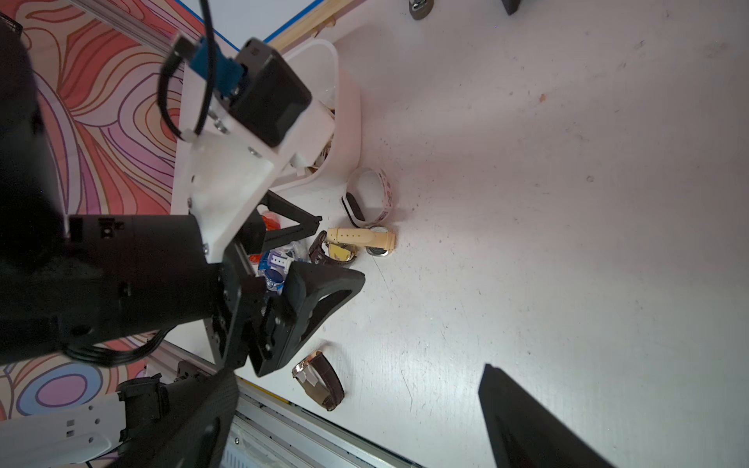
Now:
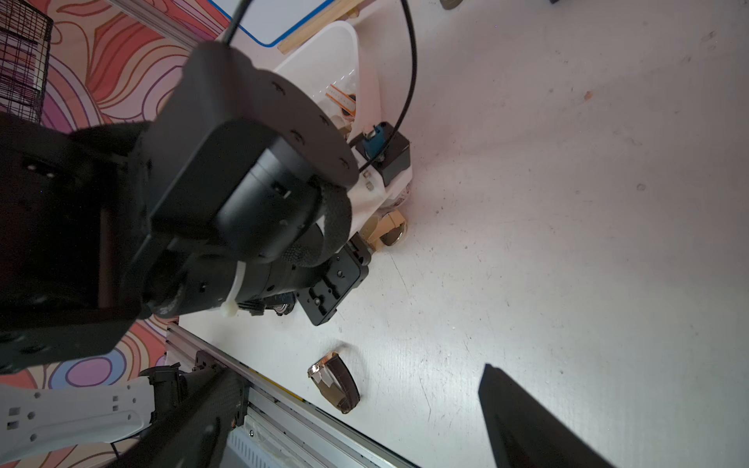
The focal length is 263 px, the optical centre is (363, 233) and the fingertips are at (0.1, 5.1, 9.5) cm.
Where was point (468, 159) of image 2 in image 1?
[440, 158]
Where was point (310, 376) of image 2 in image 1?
[294, 376]
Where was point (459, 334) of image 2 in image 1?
[436, 324]
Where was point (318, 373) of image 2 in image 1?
[303, 372]
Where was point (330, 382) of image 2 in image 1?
[315, 381]
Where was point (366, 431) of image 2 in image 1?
[352, 427]
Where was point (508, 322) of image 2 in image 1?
[480, 310]
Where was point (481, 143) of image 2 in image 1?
[451, 143]
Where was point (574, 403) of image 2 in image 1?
[541, 381]
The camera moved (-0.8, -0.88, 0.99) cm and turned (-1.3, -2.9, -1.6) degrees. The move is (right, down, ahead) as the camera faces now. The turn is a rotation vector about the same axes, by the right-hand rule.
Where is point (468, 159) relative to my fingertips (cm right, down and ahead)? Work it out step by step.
Same point in image 1: (440, 158)
Lens distortion: small
Without the rotation = (440, 158) rotated by (1.3, 2.9, 1.6) degrees = (457, 153)
Parallax in x = 457 - 468 = -11 px
Pixels from centre = 457 - 363 = 94 px
Depth = (focal length × move right - pixels from centre × move ahead) / parallax = (263 × (-0.8) - 94 × 0.99) / (-11) = (-210.4 - 93.06) / (-11) = -303.46 / (-11) = 27.6 cm
Right of the camera ≈ 11.1 cm
Down from the camera ≈ -7.2 cm
Offset = (right, down, depth) - fingertips = (11.1, -7.2, 27.6) - (0.1, 5.1, 9.5) = (11.0, -12.3, 18.1) cm
Between the fingers? no
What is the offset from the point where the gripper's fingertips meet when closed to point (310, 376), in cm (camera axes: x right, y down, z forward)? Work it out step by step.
Same point in image 1: (294, 376)
Lens distortion: small
Without the rotation = (294, 376) rotated by (1.3, 2.9, 1.6) degrees = (305, 365)
Parallax in y = 365 - 376 = -11 px
Pixels from centre = 365 - 233 = 132 px
Depth = (focal length × move down - pixels from centre × move ahead) / parallax = (263 × (-0.88) - 132 × 0.99) / (-11) = (-231.44 - 130.68) / (-11) = -362.12 / (-11) = 32.9 cm
Right of the camera ≈ -6.6 cm
Down from the camera ≈ 16.8 cm
Offset = (right, down, depth) - fingertips = (-6.6, 16.8, 32.9) - (0.1, 5.1, 9.5) = (-6.7, 11.7, 23.4) cm
Between the fingers? no
